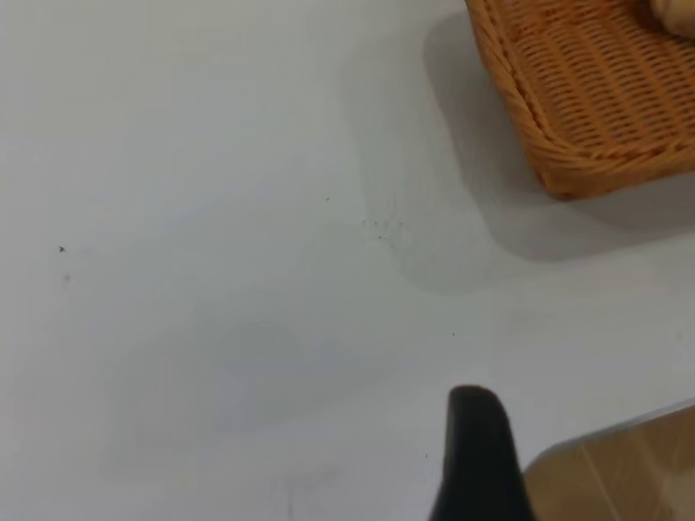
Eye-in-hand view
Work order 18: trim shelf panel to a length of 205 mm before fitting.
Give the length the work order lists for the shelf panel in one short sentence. The work order lists a length of 205 mm for the shelf panel.
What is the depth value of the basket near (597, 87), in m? Roughly 0.513 m.
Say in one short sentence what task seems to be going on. The gripper may be putting things into a container or taking them out, but it isn't clear which.
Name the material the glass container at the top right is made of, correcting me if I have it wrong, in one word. Wicker
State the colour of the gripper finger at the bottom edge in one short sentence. The gripper finger is black.
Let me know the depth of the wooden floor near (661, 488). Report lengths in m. I'd say 1.070 m.
